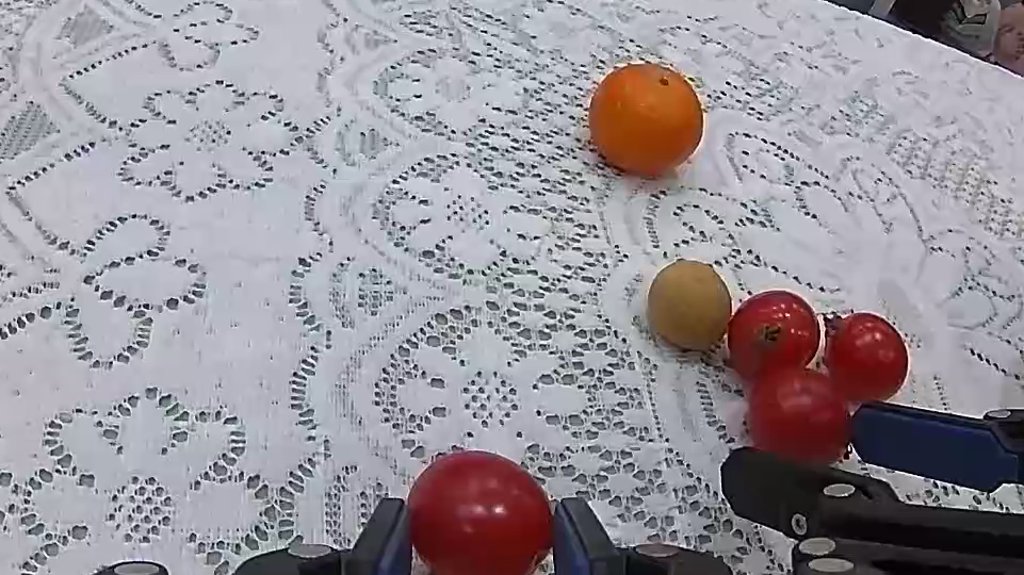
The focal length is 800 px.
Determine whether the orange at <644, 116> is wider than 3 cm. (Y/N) Y.
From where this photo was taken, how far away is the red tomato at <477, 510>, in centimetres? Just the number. 15.0
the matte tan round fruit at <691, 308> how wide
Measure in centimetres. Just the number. 2.6
